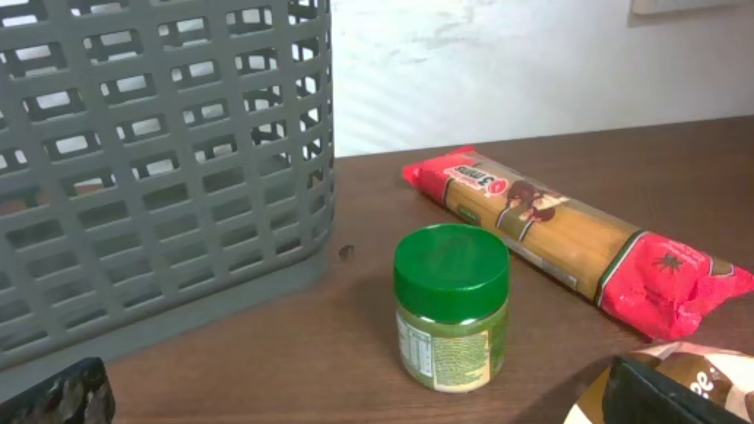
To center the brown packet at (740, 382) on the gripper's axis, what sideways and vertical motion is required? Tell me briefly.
Shift 19.0cm right and 10.7cm down.
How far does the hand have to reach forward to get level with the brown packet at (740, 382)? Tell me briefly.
10.8cm more.
